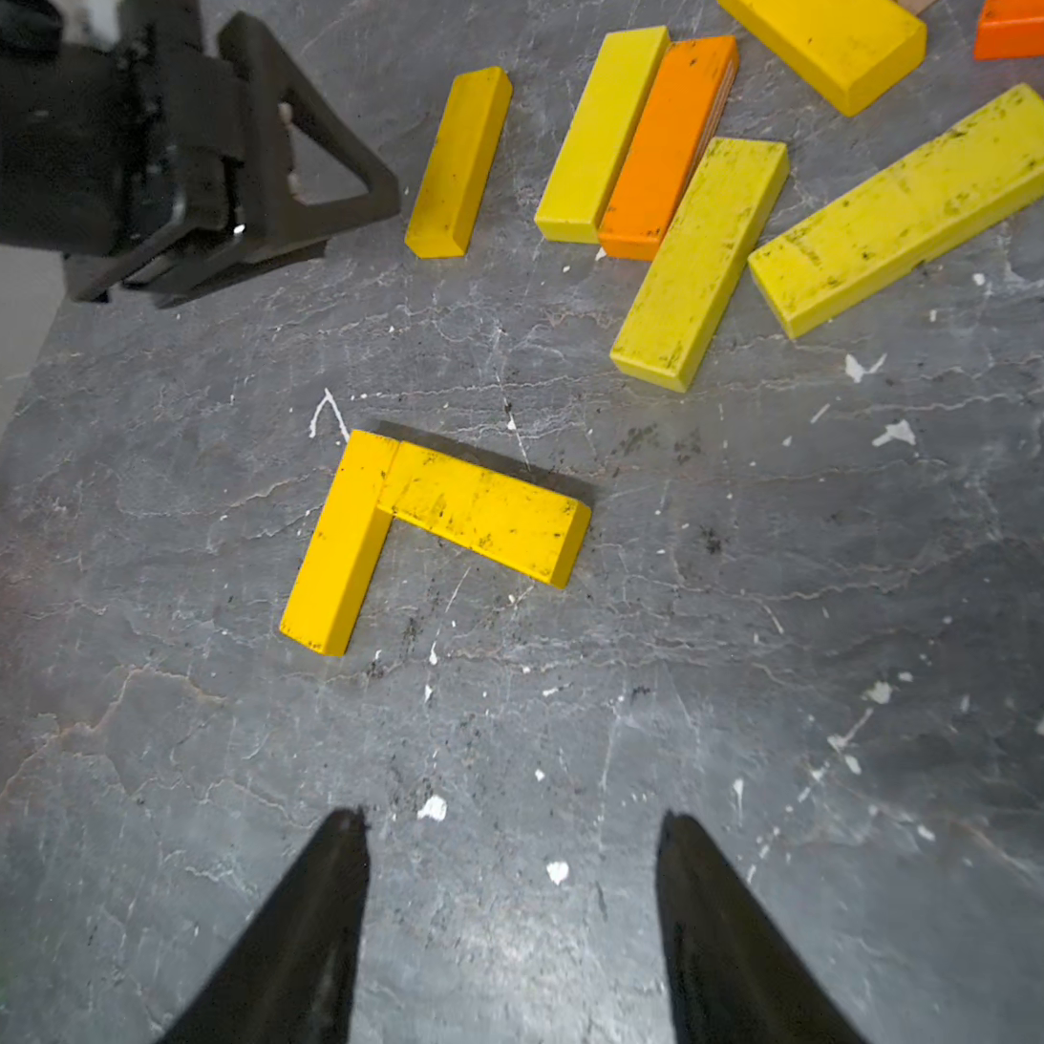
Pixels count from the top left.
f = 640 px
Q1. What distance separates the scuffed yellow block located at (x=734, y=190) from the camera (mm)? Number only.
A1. 240

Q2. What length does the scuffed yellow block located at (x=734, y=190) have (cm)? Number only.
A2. 9.5

